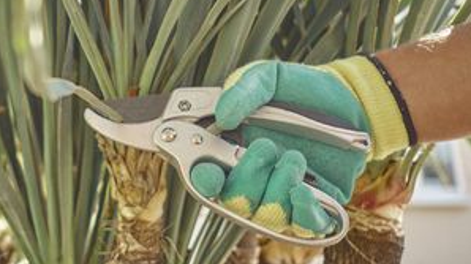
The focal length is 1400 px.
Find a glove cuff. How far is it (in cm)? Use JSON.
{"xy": [376, 103], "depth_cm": 101.8}
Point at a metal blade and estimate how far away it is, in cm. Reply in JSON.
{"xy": [124, 132], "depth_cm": 99.7}
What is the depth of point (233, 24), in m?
1.05
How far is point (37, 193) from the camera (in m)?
1.12
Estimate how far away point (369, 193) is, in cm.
117.3
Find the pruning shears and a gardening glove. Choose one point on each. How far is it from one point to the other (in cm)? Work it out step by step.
Pruning shears: at (204, 141), depth: about 100.1 cm
Gardening glove: at (297, 154), depth: about 97.3 cm
Gap across the image: about 6.3 cm
Depth gap = 100.1 - 97.3 = 2.8 cm
Straight-line distance = sqrt(gap across the image^2 + depth gap^2) = sqrt(6.3^2 + 2.8^2) = 6.9 cm
